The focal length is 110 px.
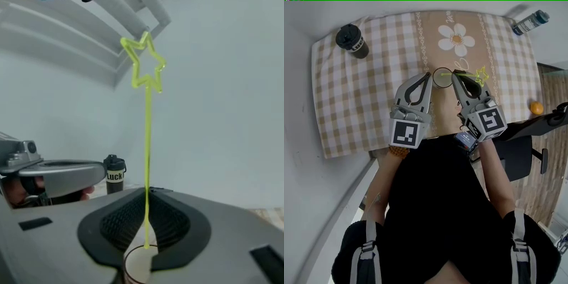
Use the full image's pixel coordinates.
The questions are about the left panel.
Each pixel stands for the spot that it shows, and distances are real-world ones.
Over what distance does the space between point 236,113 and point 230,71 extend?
0.197 m

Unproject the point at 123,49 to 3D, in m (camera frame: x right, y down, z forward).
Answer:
(-0.172, -0.828, 0.772)

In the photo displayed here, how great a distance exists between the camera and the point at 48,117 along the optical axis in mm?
495

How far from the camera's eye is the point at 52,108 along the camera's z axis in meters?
0.504

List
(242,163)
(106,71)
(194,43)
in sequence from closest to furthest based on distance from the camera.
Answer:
(242,163) < (194,43) < (106,71)

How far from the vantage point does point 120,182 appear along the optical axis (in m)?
0.443

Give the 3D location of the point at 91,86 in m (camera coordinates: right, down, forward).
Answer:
(-0.367, -0.389, 0.673)

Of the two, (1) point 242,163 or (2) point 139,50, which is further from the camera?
(2) point 139,50

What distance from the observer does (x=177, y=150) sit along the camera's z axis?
0.496 m

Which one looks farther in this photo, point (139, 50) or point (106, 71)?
point (106, 71)

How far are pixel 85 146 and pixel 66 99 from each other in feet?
1.061

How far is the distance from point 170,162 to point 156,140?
137 millimetres

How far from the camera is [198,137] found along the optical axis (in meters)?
0.435

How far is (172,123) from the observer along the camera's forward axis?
51.2cm

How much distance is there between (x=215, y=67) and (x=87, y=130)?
81.8 cm

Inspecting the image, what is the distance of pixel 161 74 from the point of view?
0.547 meters

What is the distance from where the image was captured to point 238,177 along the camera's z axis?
0.332m

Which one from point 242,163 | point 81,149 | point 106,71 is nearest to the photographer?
point 242,163

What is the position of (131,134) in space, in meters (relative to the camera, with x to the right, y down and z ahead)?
(-0.066, -0.047, 0.675)

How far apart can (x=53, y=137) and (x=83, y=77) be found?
17.57 inches

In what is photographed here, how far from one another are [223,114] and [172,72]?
1.119 ft

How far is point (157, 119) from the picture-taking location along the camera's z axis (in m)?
0.565

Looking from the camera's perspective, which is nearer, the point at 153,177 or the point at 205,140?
the point at 205,140
